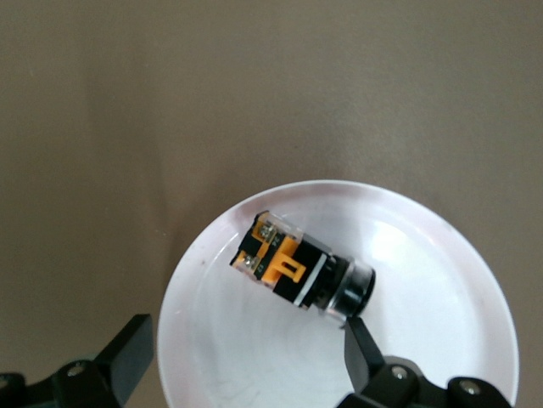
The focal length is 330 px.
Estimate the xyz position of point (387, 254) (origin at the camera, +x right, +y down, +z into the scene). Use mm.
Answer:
(61, 26, 177)

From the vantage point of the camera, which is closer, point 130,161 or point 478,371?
point 478,371

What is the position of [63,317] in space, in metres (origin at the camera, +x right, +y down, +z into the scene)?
(-0.137, 0.073, 0.212)

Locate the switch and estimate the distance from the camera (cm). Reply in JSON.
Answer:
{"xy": [301, 272], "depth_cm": 15.0}

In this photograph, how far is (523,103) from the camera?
17.0cm

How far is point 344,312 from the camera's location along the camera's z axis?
153mm

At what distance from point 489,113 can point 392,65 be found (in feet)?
0.186

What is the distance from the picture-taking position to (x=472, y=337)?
169 millimetres

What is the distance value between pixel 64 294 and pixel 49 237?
38 millimetres

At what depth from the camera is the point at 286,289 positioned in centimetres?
15.3

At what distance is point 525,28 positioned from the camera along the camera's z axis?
0.552 feet

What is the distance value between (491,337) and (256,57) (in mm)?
194

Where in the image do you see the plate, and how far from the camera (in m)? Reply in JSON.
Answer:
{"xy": [424, 281], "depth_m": 0.174}

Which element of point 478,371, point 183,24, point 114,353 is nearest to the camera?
point 114,353

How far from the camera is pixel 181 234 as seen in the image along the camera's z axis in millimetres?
199

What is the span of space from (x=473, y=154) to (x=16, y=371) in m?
0.315

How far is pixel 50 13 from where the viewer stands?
204 millimetres

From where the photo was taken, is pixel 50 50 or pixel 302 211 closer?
pixel 302 211

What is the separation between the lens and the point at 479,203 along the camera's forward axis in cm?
17.5
